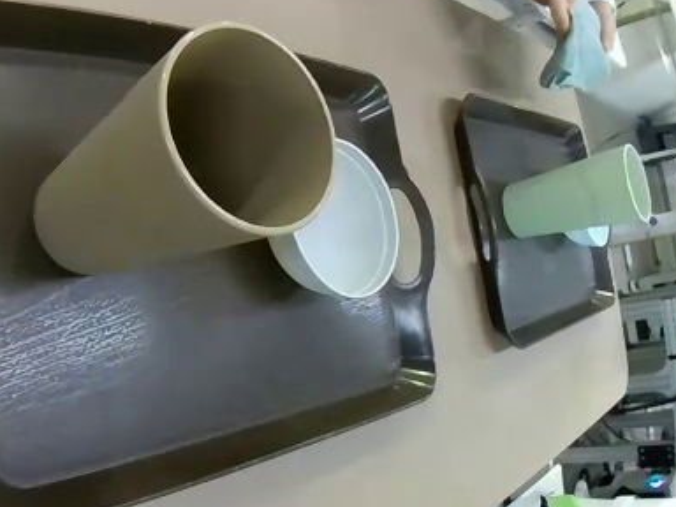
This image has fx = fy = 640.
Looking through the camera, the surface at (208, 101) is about 11.5 inches away.
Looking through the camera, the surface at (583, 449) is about 93.0 inches away.
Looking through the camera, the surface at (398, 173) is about 21.9 inches away.
